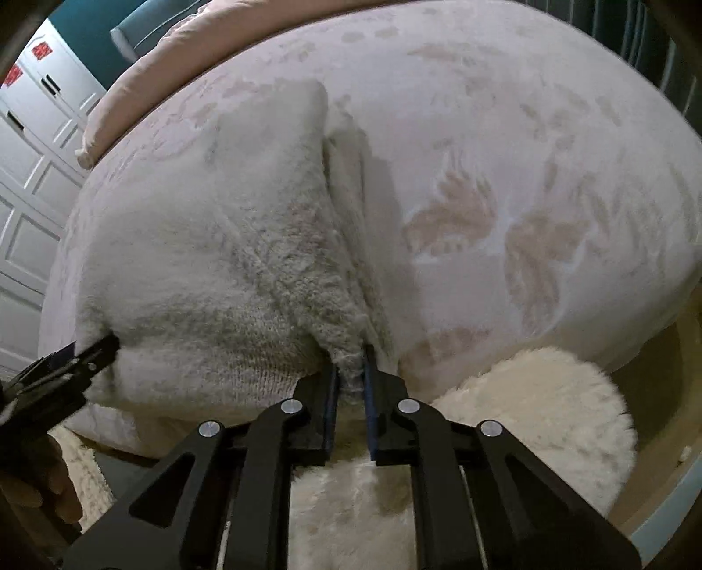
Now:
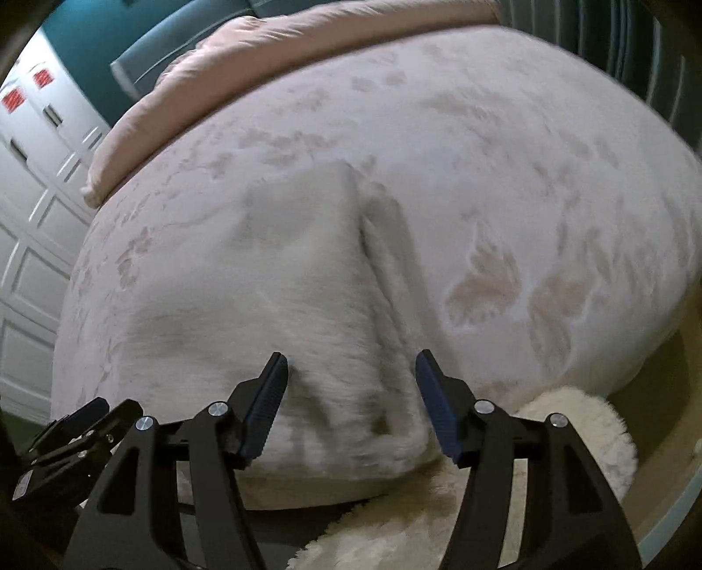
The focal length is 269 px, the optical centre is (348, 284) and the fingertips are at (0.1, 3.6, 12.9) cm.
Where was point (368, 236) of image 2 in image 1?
[329, 157]
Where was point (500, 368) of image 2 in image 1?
[467, 312]
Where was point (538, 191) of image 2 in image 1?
[524, 130]
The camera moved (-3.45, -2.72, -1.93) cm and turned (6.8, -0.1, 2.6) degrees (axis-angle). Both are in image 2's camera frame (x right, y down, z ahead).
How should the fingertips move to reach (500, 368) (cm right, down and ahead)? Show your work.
In image 1: (467, 312)
Lens distortion: too large to triangulate
Depth ≈ 14.3 cm
Right of the camera ≈ 9.5 cm
Down from the camera ≈ 5.3 cm
Offset = (right, down, depth) - fingertips = (9.5, 5.3, 14.3) - (0.1, 3.6, 12.9) = (9.4, 1.7, 1.4) cm
Would closing now pinch that exact spot? no
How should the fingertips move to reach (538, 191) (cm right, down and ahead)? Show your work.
In image 1: (524, 130)
Lens distortion: too large to triangulate
Depth ≈ 19.0 cm
Right of the camera ≈ 17.3 cm
Down from the camera ≈ -8.6 cm
Offset = (right, down, depth) - fingertips = (17.3, -8.6, 19.0) - (0.1, 3.6, 12.9) = (17.2, -12.2, 6.1) cm
Would closing now pinch that exact spot? no
